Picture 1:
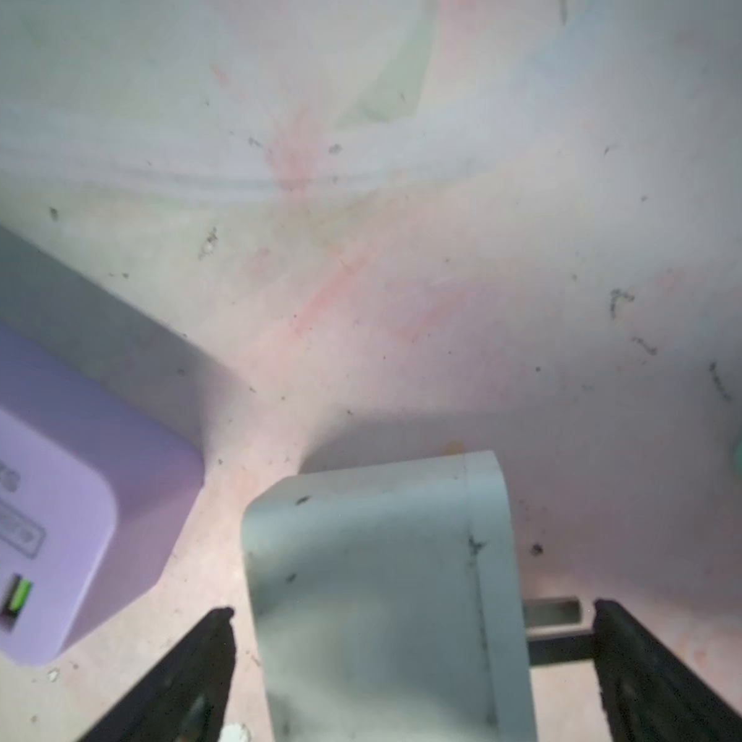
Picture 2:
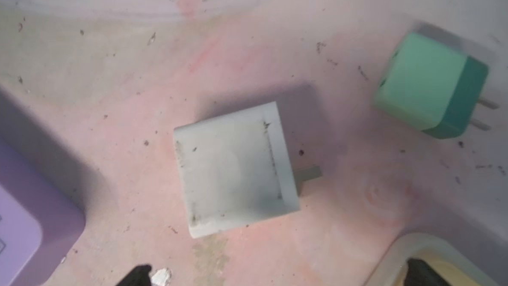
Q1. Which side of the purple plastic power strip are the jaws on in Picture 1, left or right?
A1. right

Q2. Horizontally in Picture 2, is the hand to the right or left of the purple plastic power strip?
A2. right

